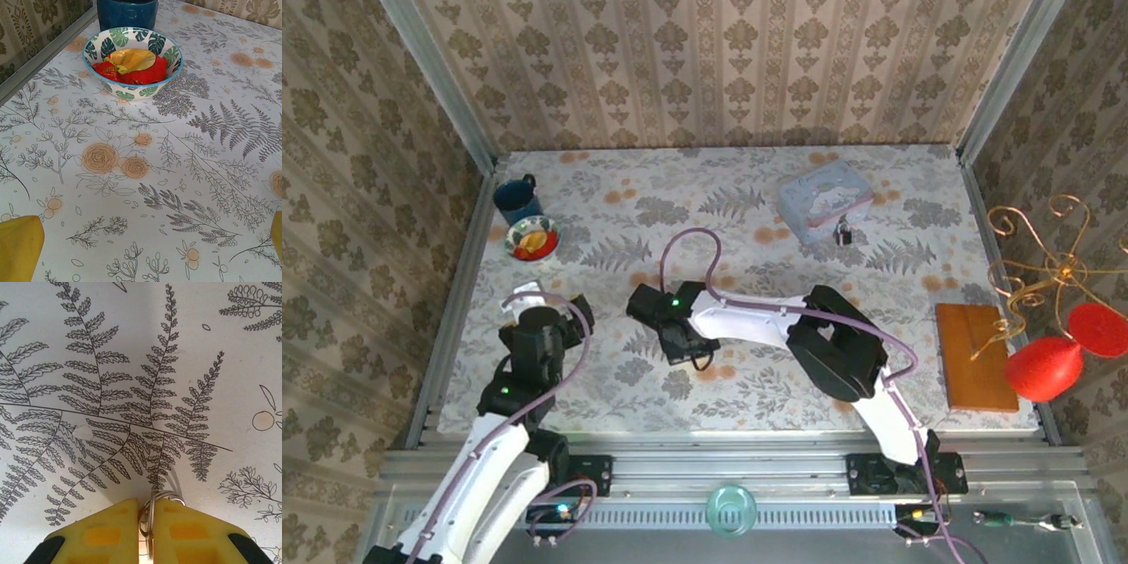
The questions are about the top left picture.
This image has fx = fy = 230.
Q: The gripper needs to line up with the bowl located at (132,61); what side-to-side move does that take?
A: 2.8cm left
B: 2.8cm right
A: A
Q: How far should you strafe to line up with the mug located at (127,12)?
A: 3.6cm right
B: 3.6cm left
A: B
Q: How far should I advance the hand so its fingertips are level with the mug located at (127,12)?
A: 27.6cm
B: 14.0cm
C: 54.2cm
D: 106.6cm
A: A
Q: In the wrist camera's image, what's the vertical gap between the bowl located at (132,61) and the gripper's pointing direction?
A: 3.6cm down
B: 3.6cm up
A: B
Q: After a 11cm push forward along its pointing axis, is the end effector still shy of the bowl located at (132,61)?
A: No
B: Yes
A: B
